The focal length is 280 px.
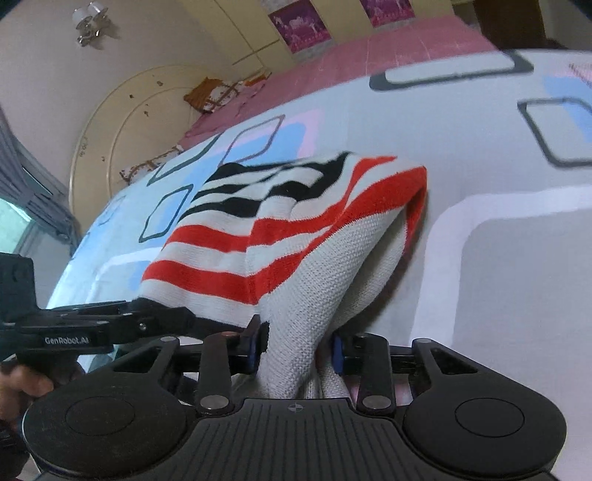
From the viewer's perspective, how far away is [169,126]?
5.197 feet

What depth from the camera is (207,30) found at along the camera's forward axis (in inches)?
73.37

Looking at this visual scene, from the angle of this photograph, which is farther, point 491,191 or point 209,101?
point 209,101

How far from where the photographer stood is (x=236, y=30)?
1.878m

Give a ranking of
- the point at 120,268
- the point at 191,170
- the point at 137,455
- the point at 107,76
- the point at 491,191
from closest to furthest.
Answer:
the point at 137,455, the point at 491,191, the point at 120,268, the point at 191,170, the point at 107,76

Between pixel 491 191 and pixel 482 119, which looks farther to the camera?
pixel 482 119

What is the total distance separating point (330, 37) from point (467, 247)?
252.2 cm

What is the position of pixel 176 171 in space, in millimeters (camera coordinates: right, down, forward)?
(-283, -198, 582)

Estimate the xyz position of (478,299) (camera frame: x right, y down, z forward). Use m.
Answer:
(0.118, 0.028, 0.148)

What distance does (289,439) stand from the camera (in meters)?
0.049

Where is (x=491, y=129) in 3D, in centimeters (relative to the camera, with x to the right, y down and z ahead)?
(20.1, -13.0, 20.9)

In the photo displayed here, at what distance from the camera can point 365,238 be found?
0.415 feet

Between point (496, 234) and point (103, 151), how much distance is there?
1.687 meters

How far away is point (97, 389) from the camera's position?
0.169 ft

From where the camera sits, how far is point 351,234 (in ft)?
0.415

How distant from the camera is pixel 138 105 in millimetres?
1358

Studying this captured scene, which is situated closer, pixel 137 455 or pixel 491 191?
pixel 137 455

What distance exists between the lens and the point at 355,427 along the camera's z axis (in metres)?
0.052

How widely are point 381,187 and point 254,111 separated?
1.585 meters

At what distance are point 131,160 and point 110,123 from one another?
0.280m

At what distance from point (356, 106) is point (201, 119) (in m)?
1.781

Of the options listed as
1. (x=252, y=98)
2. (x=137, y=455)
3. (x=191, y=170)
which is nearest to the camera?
(x=137, y=455)

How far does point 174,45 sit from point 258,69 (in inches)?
35.08
